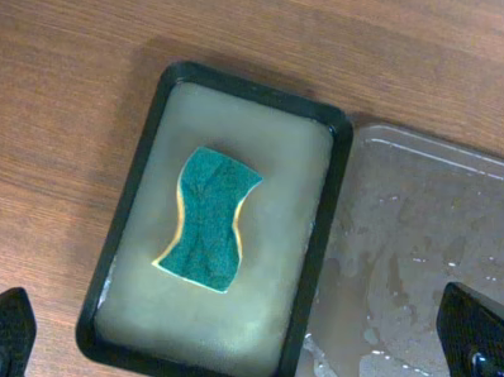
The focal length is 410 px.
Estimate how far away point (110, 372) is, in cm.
36.1
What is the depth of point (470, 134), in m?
0.447
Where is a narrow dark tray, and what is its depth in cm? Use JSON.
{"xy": [104, 352], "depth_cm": 35.1}
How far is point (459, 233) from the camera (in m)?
0.422
